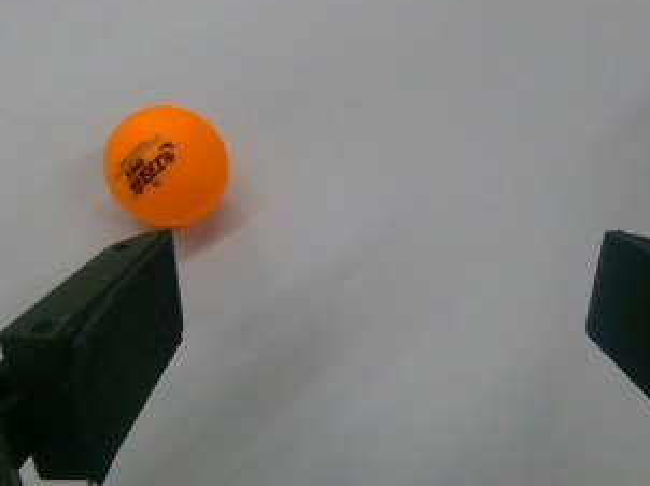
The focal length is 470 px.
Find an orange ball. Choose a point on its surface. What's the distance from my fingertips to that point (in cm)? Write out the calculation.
Where the fingertips would meet: pixel (375, 276), depth ≈ 11.4 cm
Orange ball: pixel (166, 155), depth ≈ 13.9 cm
Ahead = object depth − fingertip depth = 13.9 − 11.4 = 2.5 cm
Right of the fingertips ≈ -6.0 cm
Down from the fingertips ≈ -3.4 cm
Straight-line distance = √(ahead² + right² + down²) = √(2.5² + (-6.0)² + (-3.4)²) = 7.3 cm
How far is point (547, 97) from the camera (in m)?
0.244
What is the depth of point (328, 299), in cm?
16.5
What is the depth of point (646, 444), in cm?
15.9
